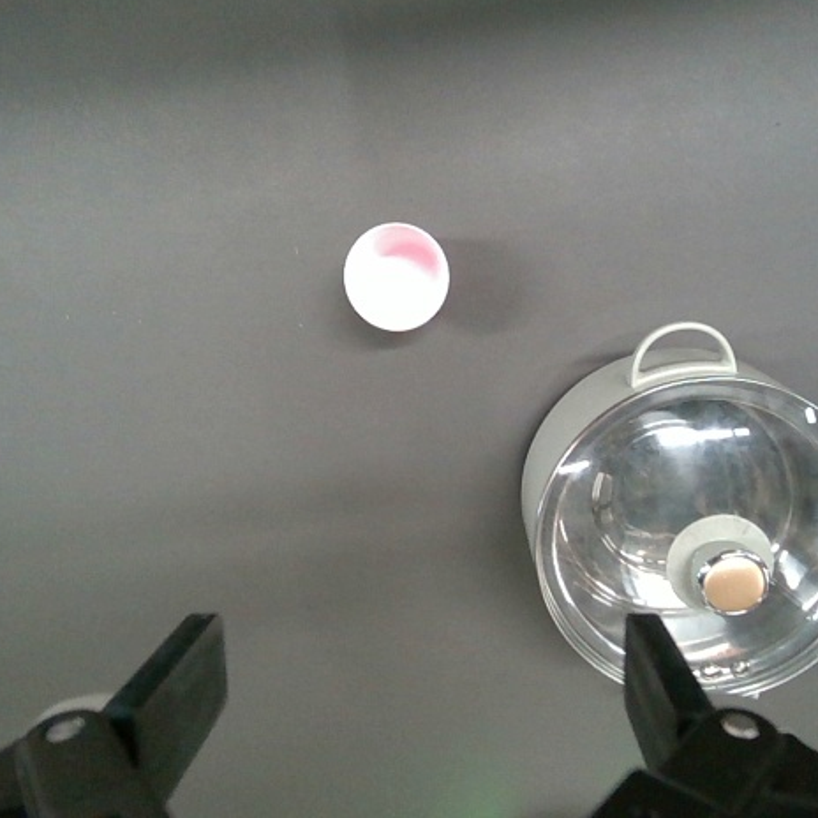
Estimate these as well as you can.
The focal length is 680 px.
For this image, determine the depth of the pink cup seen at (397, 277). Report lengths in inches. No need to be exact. 21 in
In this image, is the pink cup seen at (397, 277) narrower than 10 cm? Yes
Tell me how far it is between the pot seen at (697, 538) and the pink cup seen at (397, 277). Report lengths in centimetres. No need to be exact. 29 cm
